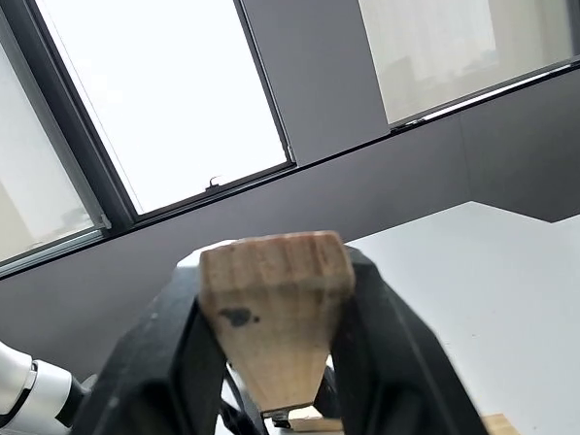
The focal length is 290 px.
**What is the distance between the camera and the point at (547, 407)?
a) 11.8 inches b) 21.4 inches**
a

**How far back from the lens is the point at (207, 343)?
a) 1.5 inches b) 2.7 inches**
b

**I'd like to know which is nearer the camera: the point at (522, 49) or the point at (328, 282).
a) the point at (522, 49) b) the point at (328, 282)**
b

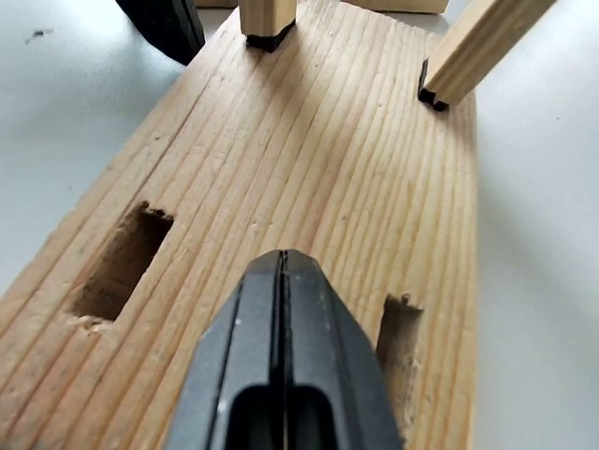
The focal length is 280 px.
**What is the distance between the camera and the point at (88, 150)?
a) 5.0 inches b) 1.7 inches c) 2.9 inches d) 1.0 inches**
a

**How far back from the lens is the point at (362, 287)?
a) 3.9 inches b) 2.0 inches**
a

